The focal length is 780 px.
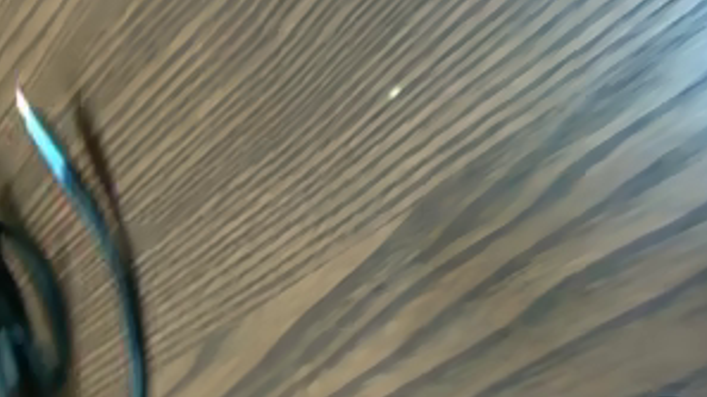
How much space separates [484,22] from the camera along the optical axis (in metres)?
0.143

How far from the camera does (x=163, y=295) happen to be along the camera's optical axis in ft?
0.719

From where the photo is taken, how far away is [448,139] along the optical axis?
151 millimetres

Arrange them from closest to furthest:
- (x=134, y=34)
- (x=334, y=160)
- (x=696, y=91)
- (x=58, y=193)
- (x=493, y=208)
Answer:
1. (x=696, y=91)
2. (x=493, y=208)
3. (x=334, y=160)
4. (x=134, y=34)
5. (x=58, y=193)

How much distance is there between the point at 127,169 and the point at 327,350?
86mm

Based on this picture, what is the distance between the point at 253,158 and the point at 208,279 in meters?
0.039

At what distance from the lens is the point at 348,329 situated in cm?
17.4

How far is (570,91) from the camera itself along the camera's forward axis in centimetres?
13.5

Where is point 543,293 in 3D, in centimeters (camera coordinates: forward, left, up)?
(14.3, -3.3, -1.7)

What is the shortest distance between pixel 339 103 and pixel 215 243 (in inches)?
2.24

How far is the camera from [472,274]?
15.2cm

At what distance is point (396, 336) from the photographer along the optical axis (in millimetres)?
166

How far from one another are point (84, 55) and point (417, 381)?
14.4cm

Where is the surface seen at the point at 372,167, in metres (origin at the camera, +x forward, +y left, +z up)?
(0.164, -0.004, 0.007)

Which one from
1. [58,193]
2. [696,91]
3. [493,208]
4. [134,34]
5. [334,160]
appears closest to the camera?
[696,91]

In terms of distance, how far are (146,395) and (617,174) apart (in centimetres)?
15.8

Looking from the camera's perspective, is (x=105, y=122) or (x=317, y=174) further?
(x=105, y=122)

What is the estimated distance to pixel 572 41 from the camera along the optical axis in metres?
0.133

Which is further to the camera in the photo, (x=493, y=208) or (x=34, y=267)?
(x=34, y=267)

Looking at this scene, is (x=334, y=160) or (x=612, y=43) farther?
(x=334, y=160)

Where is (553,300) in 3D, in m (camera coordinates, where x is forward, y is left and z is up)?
(0.142, -0.035, -0.018)

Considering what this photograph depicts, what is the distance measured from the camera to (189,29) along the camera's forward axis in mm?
197
